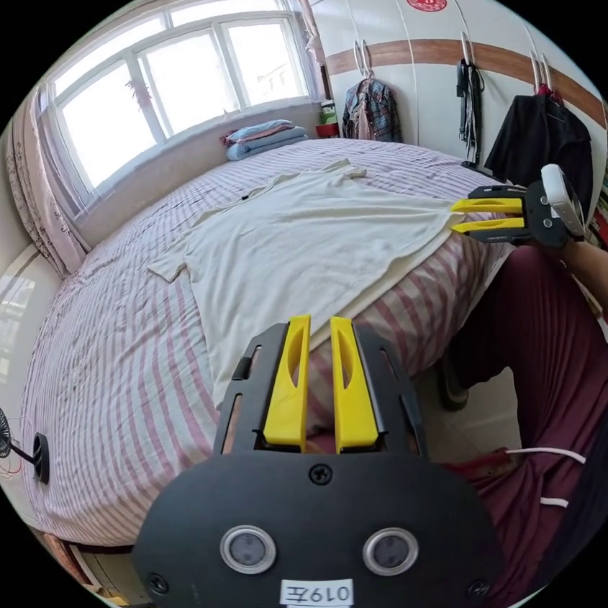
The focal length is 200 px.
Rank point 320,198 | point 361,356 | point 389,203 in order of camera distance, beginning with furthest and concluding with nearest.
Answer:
point 320,198, point 389,203, point 361,356

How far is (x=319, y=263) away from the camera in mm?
302

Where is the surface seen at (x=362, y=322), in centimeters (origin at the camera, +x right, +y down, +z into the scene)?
(6.7, 2.1, 22.8)

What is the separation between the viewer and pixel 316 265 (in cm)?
30.1

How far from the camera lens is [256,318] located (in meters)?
0.265

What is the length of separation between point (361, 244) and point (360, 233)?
0.035 m

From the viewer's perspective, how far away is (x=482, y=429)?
1.502 feet

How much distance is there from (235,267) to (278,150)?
118.4 centimetres

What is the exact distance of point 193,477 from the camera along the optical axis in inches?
1.58

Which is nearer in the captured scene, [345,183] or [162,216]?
[345,183]

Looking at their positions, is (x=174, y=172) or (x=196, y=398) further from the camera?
(x=174, y=172)

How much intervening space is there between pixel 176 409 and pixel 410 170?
804 millimetres

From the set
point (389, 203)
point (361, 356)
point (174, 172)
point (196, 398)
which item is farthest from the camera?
point (174, 172)

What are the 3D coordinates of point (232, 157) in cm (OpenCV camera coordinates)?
(-57.3, -116.4, 132.6)

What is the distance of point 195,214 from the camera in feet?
2.242

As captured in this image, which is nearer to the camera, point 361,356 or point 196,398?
point 361,356

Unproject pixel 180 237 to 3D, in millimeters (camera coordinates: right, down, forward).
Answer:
(-374, -206, 536)

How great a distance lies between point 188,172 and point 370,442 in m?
2.048

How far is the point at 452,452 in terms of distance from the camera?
45.3 cm

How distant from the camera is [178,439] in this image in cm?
18.5

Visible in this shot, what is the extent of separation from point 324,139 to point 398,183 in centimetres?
100.6

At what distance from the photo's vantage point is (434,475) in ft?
0.122

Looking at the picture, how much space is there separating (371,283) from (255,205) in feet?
1.440
